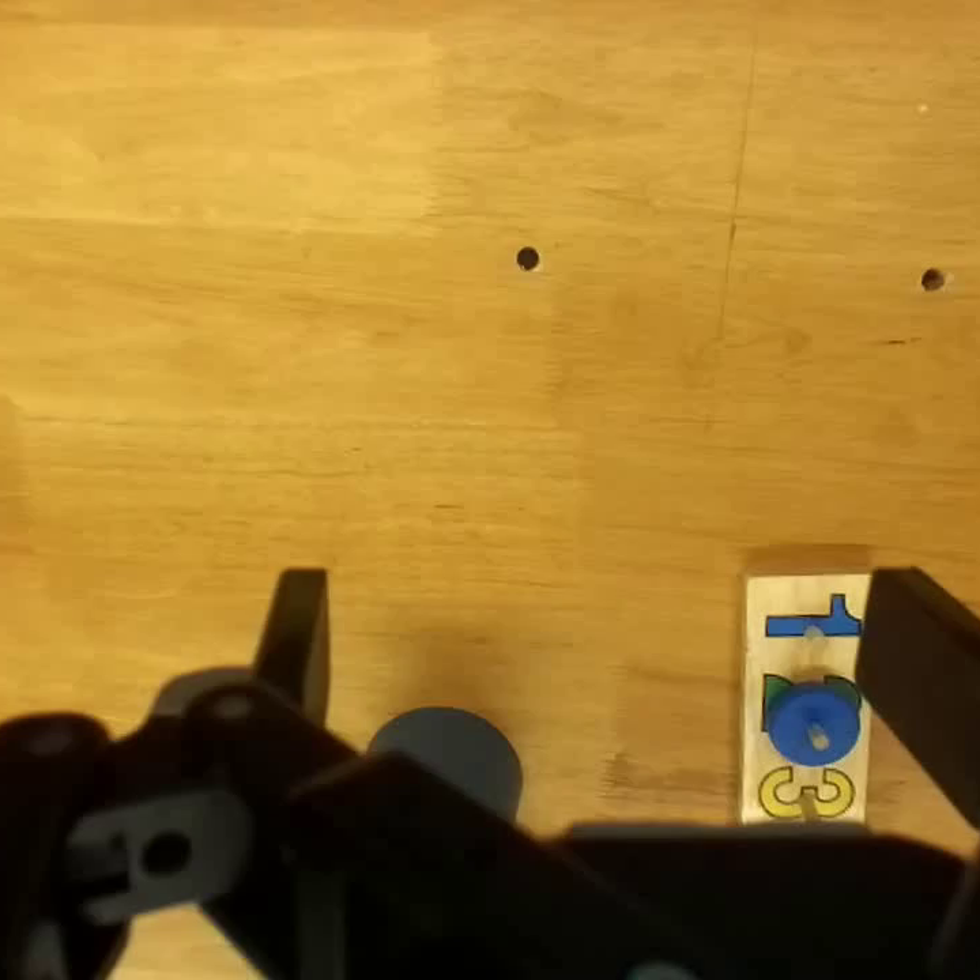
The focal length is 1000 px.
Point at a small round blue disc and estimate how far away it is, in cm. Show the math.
Location: (810, 712)
Edge pixels: (766, 724), (859, 724)
Apparent span = 859 - 766 = 93 px
True span ≈ 3.9 cm
Depth = focal length × true span / apparent span = 1000 × 3.9 / 93 = 41.9 cm
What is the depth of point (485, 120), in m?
0.402
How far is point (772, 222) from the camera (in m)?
0.398
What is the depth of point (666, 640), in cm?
44.9
